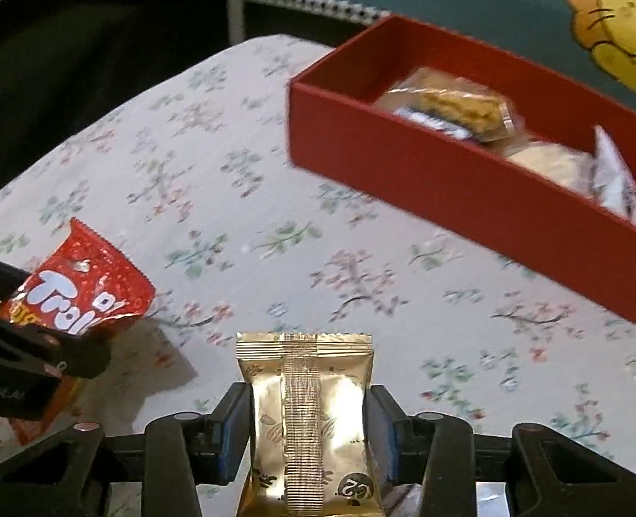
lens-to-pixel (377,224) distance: 31.0cm
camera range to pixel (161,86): 43.1cm
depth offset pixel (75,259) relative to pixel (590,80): -24.9cm
